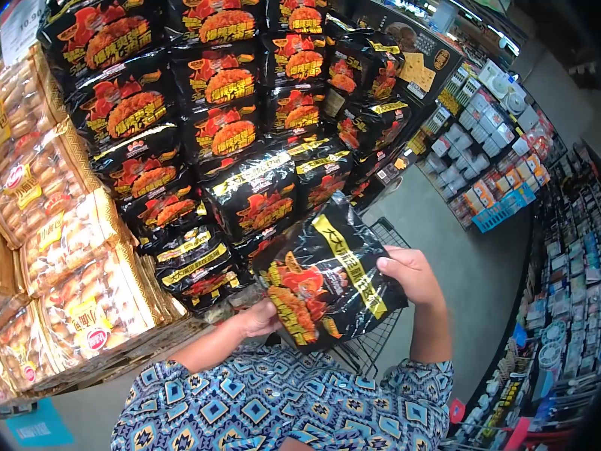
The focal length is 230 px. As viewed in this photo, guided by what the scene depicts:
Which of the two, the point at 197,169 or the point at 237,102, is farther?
the point at 197,169

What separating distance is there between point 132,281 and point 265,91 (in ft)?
1.684

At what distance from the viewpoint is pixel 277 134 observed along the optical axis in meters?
0.593

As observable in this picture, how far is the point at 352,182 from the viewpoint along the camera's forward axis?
70.9 cm

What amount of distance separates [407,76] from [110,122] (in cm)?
75.1

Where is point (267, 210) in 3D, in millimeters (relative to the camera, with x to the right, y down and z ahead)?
(-78, -37, 544)

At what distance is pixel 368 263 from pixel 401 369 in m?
0.281

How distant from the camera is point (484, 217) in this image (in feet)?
6.225

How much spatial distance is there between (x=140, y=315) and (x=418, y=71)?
915 mm

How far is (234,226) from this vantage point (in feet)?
1.706

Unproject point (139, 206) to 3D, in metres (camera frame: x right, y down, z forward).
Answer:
(-0.376, -0.045, 0.446)

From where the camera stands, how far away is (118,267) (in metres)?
0.357

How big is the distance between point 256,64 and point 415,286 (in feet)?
1.778

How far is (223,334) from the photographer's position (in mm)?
408

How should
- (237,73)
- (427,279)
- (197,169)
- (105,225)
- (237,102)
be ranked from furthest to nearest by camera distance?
(197,169) → (237,102) → (237,73) → (105,225) → (427,279)

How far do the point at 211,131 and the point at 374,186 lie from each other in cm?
63.7

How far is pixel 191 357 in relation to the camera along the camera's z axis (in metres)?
0.385

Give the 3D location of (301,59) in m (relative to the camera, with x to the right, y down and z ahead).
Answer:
(0.008, -0.400, 0.455)

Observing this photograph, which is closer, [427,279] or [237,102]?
[427,279]

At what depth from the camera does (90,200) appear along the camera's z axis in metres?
0.348

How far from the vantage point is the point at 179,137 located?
1.344 feet

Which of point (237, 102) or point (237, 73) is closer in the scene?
point (237, 73)

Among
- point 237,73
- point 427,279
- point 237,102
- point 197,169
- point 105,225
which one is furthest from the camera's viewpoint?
point 197,169
